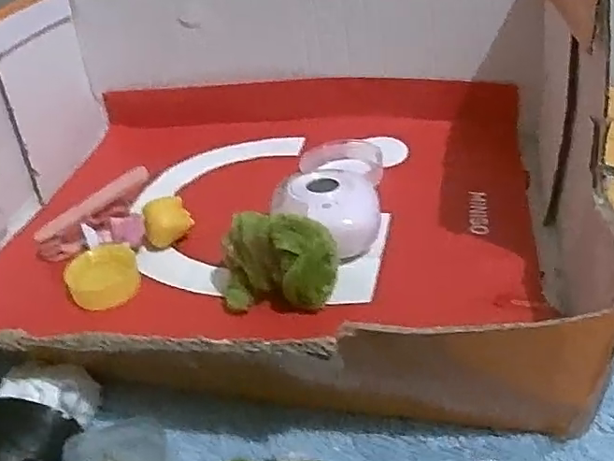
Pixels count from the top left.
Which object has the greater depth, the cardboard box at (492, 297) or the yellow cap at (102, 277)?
That's the yellow cap.
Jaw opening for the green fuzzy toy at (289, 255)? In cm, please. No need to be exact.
Maybe 4 cm.
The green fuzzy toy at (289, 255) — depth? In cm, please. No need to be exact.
Somewhere near 20 cm.
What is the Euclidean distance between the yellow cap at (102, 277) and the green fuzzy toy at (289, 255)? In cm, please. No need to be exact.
approx 8 cm
